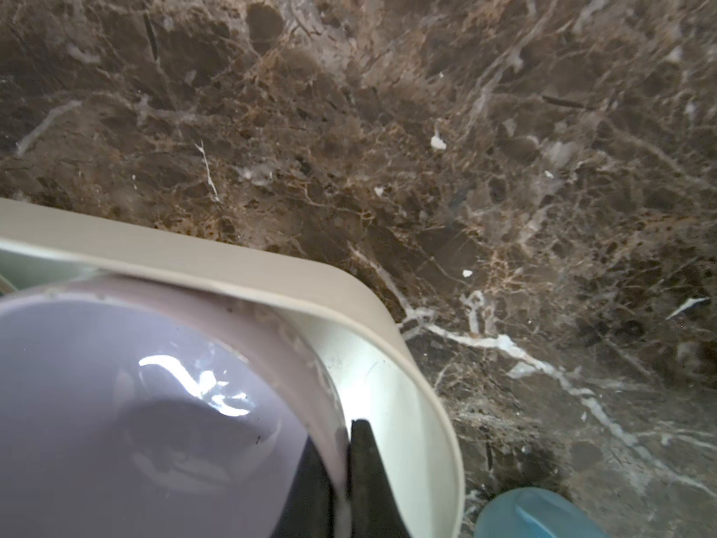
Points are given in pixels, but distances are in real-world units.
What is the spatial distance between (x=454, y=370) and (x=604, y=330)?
0.07 metres

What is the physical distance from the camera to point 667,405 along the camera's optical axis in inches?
6.30

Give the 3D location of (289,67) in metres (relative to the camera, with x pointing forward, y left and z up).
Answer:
(0.126, 0.030, 0.080)

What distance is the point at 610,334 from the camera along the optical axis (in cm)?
15.2

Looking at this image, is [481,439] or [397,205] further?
[481,439]

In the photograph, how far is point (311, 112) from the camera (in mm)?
130

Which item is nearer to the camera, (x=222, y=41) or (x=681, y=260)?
(x=222, y=41)

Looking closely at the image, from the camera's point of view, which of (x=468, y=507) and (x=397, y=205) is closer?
(x=397, y=205)

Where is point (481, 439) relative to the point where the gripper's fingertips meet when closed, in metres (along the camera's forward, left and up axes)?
(0.070, -0.071, -0.035)

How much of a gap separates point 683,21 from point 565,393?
15.4cm

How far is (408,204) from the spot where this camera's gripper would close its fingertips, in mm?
93

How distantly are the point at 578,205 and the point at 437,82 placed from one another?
0.08 metres

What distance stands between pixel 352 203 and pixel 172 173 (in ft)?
0.28

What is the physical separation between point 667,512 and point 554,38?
0.762 ft

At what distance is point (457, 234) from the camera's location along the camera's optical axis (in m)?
0.14

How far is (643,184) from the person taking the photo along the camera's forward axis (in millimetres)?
137

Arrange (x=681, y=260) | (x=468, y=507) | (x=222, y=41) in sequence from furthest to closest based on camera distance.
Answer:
(x=468, y=507) → (x=681, y=260) → (x=222, y=41)

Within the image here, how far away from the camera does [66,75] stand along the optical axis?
0.12 m

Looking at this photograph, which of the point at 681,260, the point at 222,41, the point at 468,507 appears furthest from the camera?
the point at 468,507

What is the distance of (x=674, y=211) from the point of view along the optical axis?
5.50 inches

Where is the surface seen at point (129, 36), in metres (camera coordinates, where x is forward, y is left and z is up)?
(0.122, 0.098, 0.093)

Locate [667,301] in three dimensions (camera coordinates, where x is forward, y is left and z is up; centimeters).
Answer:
(14.8, -14.2, -1.4)

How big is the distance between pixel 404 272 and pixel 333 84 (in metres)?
0.08

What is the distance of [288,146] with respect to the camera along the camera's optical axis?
0.435 feet

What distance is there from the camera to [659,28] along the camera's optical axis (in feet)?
0.41

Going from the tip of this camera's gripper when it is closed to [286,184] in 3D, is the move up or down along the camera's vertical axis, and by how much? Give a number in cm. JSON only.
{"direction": "up", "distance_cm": 8.6}

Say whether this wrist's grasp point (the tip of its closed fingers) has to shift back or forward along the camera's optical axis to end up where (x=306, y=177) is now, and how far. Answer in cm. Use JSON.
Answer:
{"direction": "forward", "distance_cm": 4.1}
